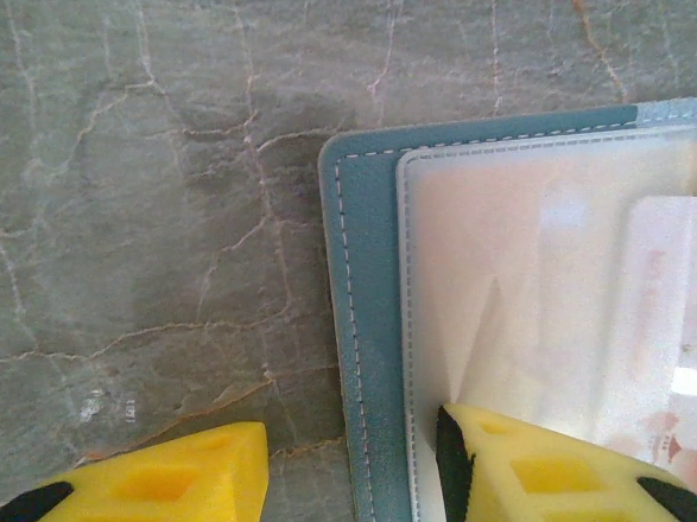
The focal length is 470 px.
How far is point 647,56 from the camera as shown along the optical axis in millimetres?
90

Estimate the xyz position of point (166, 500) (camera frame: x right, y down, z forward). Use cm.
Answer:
(-2.7, 3.5, 6.8)

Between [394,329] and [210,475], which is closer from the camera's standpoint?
[210,475]

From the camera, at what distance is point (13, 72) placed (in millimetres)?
74

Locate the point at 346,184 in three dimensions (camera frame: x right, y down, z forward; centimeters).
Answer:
(0.0, -1.3, 8.0)

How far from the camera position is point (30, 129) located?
0.076 meters

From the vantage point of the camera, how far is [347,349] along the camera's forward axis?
8.8 cm

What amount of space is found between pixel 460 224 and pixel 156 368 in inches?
2.46

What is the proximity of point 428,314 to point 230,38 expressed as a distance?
0.196 ft

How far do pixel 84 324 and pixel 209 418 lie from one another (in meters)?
0.029

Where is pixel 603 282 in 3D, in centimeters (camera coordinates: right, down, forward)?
(5.1, 0.4, 9.3)

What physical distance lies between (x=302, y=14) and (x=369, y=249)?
0.042 metres

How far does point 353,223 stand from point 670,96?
0.227 ft

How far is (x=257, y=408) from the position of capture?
0.092 m

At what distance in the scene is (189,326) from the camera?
3.42 inches

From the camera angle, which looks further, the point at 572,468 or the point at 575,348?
the point at 575,348

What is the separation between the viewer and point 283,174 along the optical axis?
0.274ft

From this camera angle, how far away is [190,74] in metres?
0.078

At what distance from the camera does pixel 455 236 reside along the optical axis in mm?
85

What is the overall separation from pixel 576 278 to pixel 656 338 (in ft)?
0.078
